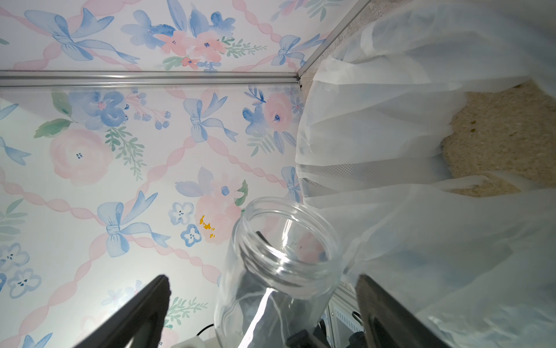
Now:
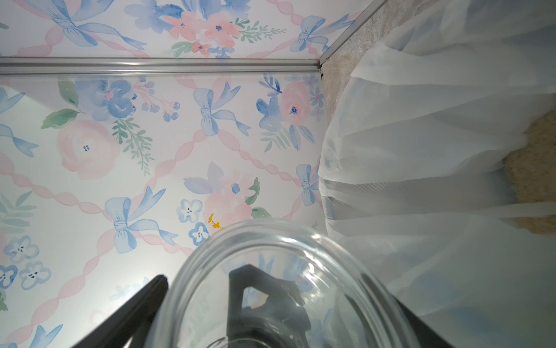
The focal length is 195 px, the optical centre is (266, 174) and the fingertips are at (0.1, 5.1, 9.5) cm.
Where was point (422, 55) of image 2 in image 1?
[356, 63]
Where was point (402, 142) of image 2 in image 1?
[356, 130]
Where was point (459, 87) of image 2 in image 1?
[385, 85]
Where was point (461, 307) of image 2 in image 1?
[404, 251]
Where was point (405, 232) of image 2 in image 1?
[364, 202]
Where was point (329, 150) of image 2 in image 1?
[302, 139]
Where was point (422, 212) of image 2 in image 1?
[377, 186]
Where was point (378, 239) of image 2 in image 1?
[344, 209]
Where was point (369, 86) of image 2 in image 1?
[324, 86]
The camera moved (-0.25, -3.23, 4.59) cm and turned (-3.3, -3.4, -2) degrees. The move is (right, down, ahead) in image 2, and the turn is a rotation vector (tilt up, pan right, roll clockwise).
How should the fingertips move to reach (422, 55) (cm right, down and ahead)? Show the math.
Match in image 1: (356, 63)
Lens distortion: small
Without the rotation = (356, 63) rotated by (3.3, 3.4, 2) degrees = (378, 47)
Parallax in x = 378 − 422 = -44 px
Pixels from centre = 378 − 266 = 112 px
Depth = (focal length × move right − pixels from centre × move ahead) ÷ parallax = (195 × (-0.25) − 112 × 4.59) ÷ (-44) = (-48.75 − 514.08) ÷ (-44) = -562.83 ÷ (-44) = 12.8 cm
Right of the camera ≈ 10.3 cm
Down from the camera ≈ -7.3 cm
Offset = (right, down, depth) − fingertips = (10.3, -7.3, 12.8) − (0.1, 5.1, 9.5) = (10.2, -12.4, 3.3) cm
Is that point where the fingertips would close? no
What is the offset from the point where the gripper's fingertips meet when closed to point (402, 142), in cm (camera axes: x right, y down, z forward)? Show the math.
Match in image 1: (356, 130)
Lens distortion: small
Without the rotation = (356, 130) rotated by (3.3, 3.4, 2) degrees = (374, 120)
Parallax in x = 374 − 402 = -28 px
Pixels from centre = 374 − 266 = 108 px
Depth = (focal length × move right − pixels from centre × move ahead) ÷ parallax = (195 × (-0.25) − 108 × 4.59) ÷ (-28) = (-48.75 − 495.72) ÷ (-28) = -544.47 ÷ (-28) = 19.4 cm
Right of the camera ≈ 13.7 cm
Down from the camera ≈ -2.9 cm
Offset = (right, down, depth) − fingertips = (13.7, -2.9, 19.4) − (0.1, 5.1, 9.5) = (13.6, -8.0, 9.9) cm
Is that point where the fingertips would close? no
